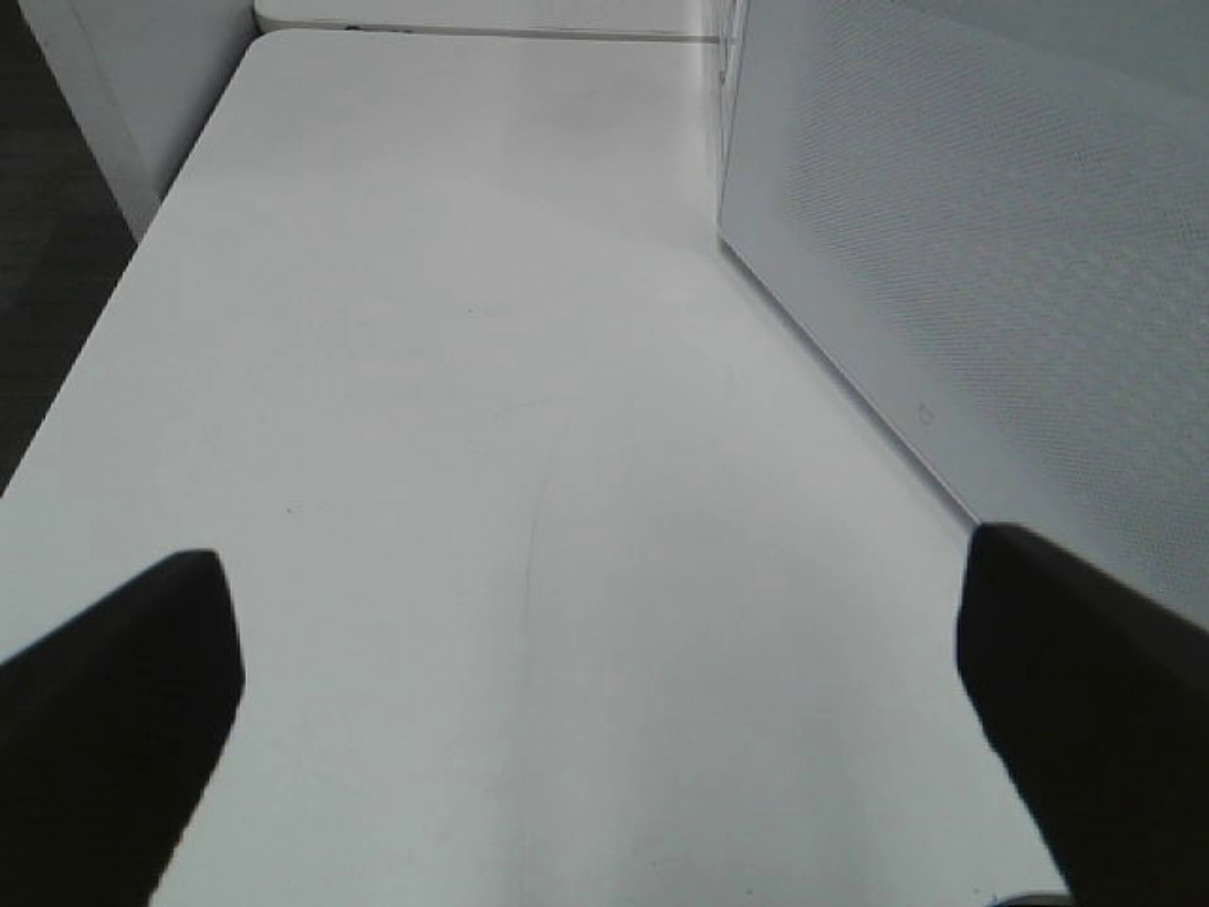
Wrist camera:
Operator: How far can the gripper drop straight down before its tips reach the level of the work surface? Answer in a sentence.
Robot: The drop is 25.3 centimetres.
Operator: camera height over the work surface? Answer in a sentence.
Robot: It's 36.7 centimetres up.
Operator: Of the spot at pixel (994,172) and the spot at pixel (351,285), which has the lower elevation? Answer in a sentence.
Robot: The spot at pixel (351,285) is lower.
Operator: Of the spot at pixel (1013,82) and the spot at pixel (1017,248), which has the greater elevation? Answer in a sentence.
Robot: The spot at pixel (1013,82) is higher.
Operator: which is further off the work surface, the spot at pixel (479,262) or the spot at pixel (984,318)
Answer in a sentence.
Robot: It's the spot at pixel (984,318).
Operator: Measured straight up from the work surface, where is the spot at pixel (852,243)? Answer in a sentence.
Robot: It's 8.6 centimetres up.
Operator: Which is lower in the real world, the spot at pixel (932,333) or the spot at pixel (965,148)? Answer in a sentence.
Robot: The spot at pixel (932,333) is lower.
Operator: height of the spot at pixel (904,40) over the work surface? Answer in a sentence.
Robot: It's 18.3 centimetres up.
